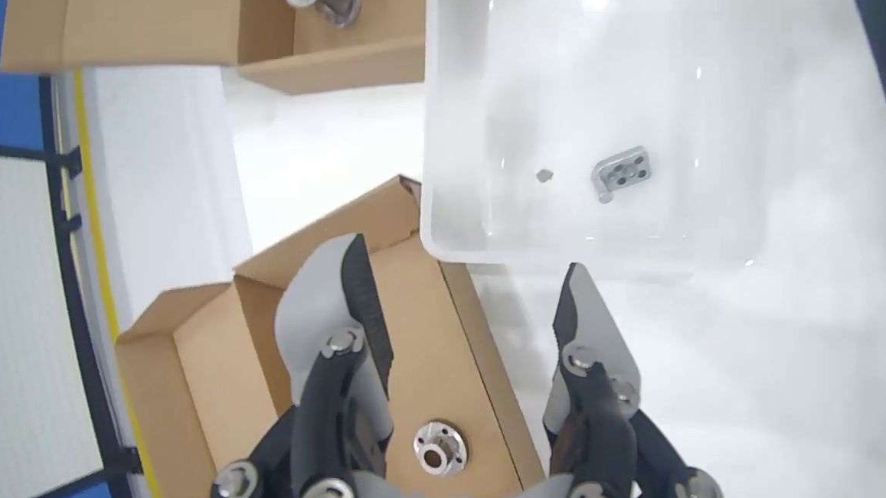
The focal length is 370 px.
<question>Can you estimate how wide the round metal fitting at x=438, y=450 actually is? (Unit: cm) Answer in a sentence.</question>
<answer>A grasp on the round metal fitting at x=438, y=450 requires a jaw opening of about 4.9 cm.</answer>
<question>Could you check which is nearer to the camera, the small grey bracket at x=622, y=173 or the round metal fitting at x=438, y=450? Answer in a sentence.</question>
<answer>Between the small grey bracket at x=622, y=173 and the round metal fitting at x=438, y=450, the one that comes first in depth is the small grey bracket.</answer>
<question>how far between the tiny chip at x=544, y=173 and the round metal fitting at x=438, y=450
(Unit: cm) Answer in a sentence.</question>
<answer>The actual distance between the tiny chip at x=544, y=173 and the round metal fitting at x=438, y=450 is close to 26.2 cm.</answer>
